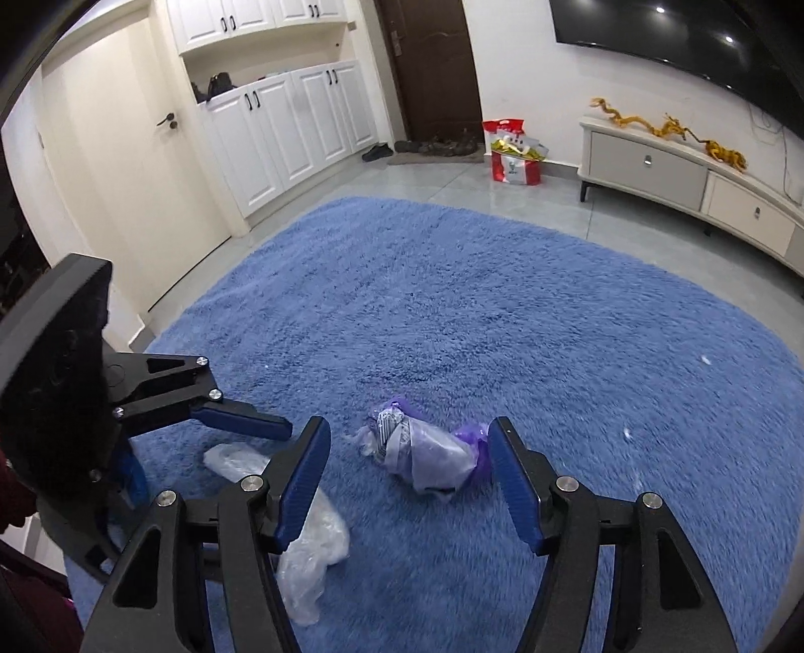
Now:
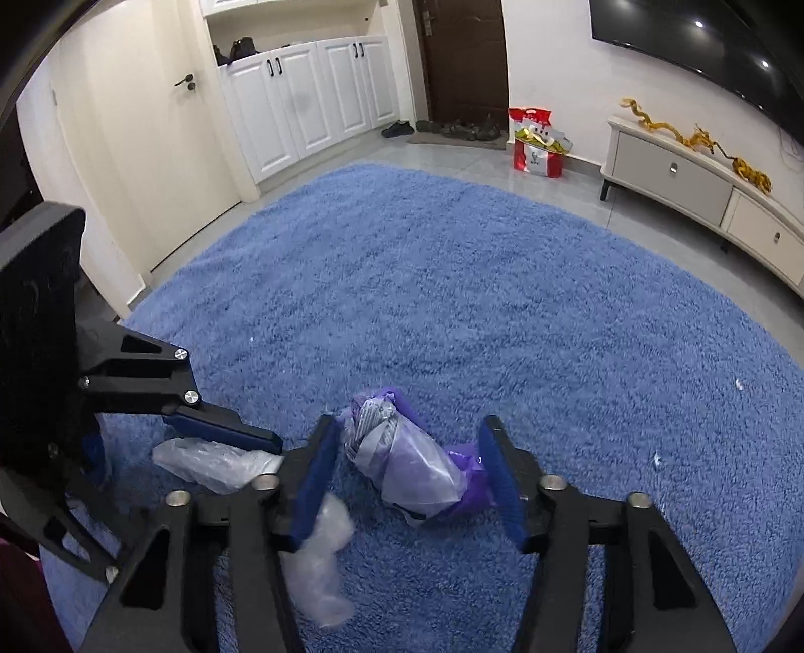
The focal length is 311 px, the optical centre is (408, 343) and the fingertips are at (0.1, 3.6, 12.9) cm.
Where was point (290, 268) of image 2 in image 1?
[293, 301]
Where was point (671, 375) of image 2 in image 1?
[635, 360]
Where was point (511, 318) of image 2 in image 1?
[488, 328]
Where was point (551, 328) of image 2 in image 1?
[523, 332]
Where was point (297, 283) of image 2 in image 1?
[301, 314]
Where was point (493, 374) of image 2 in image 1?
[475, 376]
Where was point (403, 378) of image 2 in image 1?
[400, 387]
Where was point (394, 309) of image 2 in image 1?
[388, 330]
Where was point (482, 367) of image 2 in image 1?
[466, 371]
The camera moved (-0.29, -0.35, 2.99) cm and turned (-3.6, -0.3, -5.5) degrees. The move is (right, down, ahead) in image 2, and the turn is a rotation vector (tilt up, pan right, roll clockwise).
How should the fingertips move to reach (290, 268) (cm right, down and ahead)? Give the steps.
Same point in image 1: (293, 301)
Lens distortion: small
Without the rotation = (293, 301) rotated by (3.6, 0.3, 5.5) degrees = (299, 270)
Shift in x = 299 - 290 = 9 px, too small to triangulate
Estimated depth ~ 21.8 cm
Right of the camera ~ -8.9 cm
Down from the camera ~ -5.6 cm
From the fingertips = (right, down, depth) - fingertips = (-8.9, -5.6, 21.8) - (0.1, 3.6, 12.9) = (-9.0, -9.2, 8.9) cm
Would closing now pinch that exact spot? no
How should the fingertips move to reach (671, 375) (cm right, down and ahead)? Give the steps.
Same point in image 1: (635, 360)
Lens distortion: too large to triangulate
Estimated depth ~ 12.0 cm
Right of the camera ~ 13.9 cm
Down from the camera ~ 1.7 cm
From the fingertips = (right, down, depth) - fingertips = (13.9, 1.7, 12.0) - (0.1, 3.6, 12.9) = (13.8, -1.9, -0.9) cm
Would closing now pinch that exact spot? no
